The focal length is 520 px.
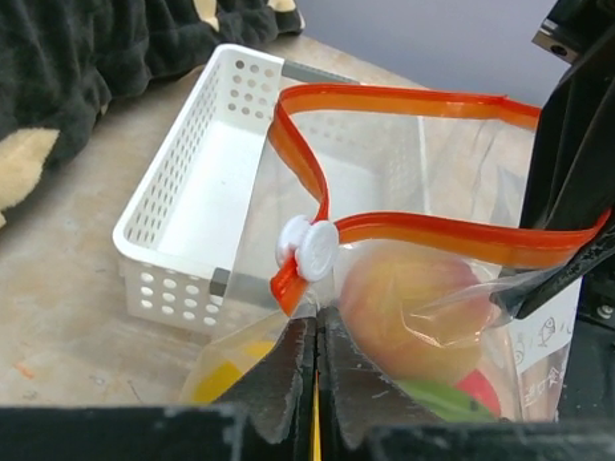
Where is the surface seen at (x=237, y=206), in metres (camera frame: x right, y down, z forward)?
(-0.064, -0.021, 0.475)

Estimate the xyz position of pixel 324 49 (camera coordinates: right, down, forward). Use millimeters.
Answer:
(25, -261, 761)

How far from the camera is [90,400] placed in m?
0.32

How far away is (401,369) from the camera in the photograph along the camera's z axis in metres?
0.17

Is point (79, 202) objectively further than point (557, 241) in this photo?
Yes

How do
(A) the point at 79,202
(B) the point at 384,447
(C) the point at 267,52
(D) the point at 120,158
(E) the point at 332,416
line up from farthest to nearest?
(C) the point at 267,52 > (D) the point at 120,158 > (A) the point at 79,202 > (E) the point at 332,416 > (B) the point at 384,447

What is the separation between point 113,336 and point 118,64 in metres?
0.24

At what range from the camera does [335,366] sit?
9.7 cm

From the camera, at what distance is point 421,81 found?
803 millimetres

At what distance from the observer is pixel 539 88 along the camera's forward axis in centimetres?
76.4

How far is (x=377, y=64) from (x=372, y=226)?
2.356 ft

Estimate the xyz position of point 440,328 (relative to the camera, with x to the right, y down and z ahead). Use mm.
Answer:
(46, 34, 178)

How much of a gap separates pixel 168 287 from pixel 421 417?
27.7 cm

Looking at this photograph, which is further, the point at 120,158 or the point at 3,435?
the point at 120,158

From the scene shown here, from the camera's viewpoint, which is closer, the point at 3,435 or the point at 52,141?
the point at 3,435

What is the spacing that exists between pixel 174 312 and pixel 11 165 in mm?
146

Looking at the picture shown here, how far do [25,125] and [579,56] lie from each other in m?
0.34

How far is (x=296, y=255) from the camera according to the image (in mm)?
127

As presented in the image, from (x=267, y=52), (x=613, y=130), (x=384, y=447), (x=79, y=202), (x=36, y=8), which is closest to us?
(x=384, y=447)

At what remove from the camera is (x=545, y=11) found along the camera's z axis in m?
0.70

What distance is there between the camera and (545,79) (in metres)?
0.76

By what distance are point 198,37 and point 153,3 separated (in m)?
0.06

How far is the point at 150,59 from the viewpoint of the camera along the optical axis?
1.640ft
